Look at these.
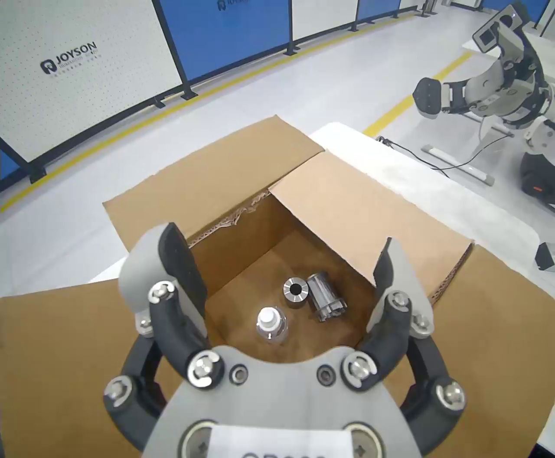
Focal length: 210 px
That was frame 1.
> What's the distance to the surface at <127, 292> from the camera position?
Roughly 7.5 cm
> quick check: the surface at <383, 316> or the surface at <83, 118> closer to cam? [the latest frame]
The surface at <383, 316>
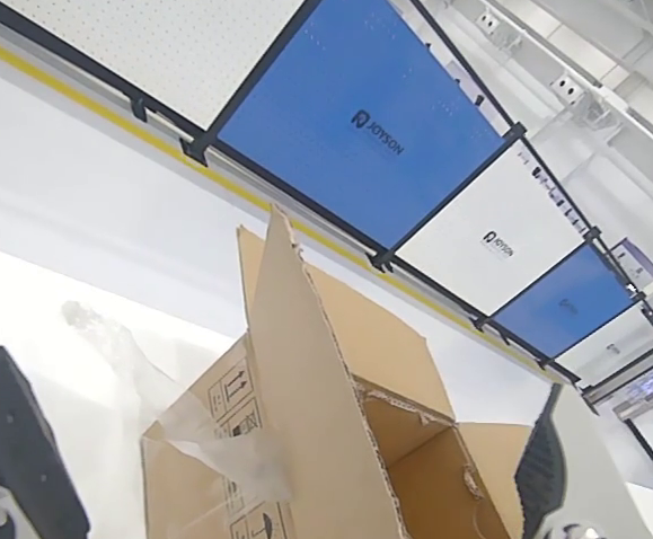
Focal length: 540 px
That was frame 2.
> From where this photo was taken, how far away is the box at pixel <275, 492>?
Roughly 30.5 cm
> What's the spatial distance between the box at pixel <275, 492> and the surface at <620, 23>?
Roughly 787.0 cm
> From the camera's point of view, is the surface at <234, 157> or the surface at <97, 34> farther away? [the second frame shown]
The surface at <234, 157>
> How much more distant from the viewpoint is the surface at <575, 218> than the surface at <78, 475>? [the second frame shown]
Roughly 354.3 cm
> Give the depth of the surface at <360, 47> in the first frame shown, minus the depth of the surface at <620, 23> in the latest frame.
-417.9 cm
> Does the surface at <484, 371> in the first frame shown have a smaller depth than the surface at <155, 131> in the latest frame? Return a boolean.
True
